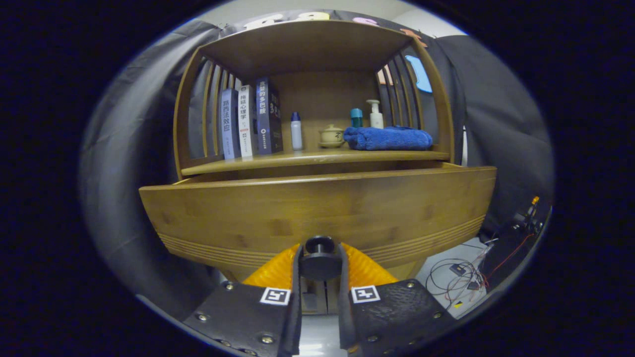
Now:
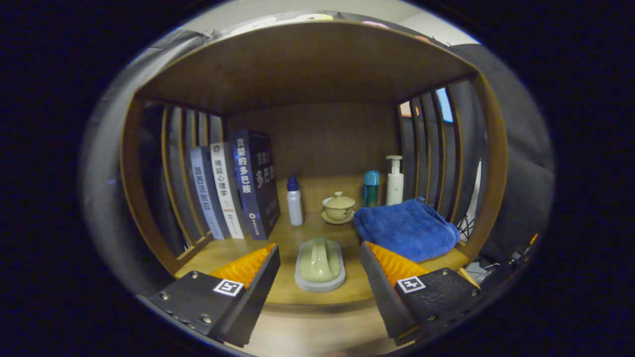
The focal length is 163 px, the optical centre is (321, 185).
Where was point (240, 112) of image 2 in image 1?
[257, 77]
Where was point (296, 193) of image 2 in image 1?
[298, 123]
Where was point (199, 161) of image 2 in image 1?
[228, 96]
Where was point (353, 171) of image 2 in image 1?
[342, 116]
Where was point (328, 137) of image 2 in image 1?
[323, 93]
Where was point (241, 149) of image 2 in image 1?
[262, 87]
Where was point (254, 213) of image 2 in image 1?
[265, 129]
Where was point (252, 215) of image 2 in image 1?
[263, 130]
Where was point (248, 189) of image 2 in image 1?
[263, 111]
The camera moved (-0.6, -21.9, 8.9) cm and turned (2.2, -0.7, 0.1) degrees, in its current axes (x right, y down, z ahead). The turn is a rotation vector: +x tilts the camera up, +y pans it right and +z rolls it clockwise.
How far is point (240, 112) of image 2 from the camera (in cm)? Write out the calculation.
Same point in image 1: (257, 77)
Lens distortion: too large to triangulate
Depth ≈ 39.9 cm
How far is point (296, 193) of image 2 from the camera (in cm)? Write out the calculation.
Same point in image 1: (298, 123)
Lens distortion: too large to triangulate
Depth ≈ 37.6 cm
